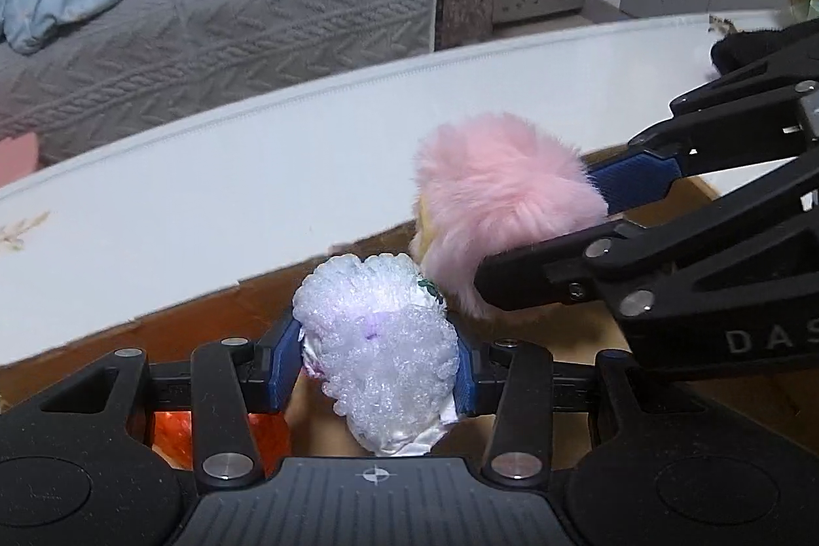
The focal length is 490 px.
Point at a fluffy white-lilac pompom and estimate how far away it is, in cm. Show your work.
Pixel: (378, 336)
Edges: (305, 370), (456, 339)
Apparent size = sqrt((456 - 305)^2 + (370 - 339)^2) = 154 px
Physical size: about 4.2 cm
Distance from the camera = focal length * physical size / apparent size = 490 * 4.2 / 154 = 13.4 cm
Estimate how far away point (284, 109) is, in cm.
34.6
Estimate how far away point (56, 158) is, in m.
0.91
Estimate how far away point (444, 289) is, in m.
0.15
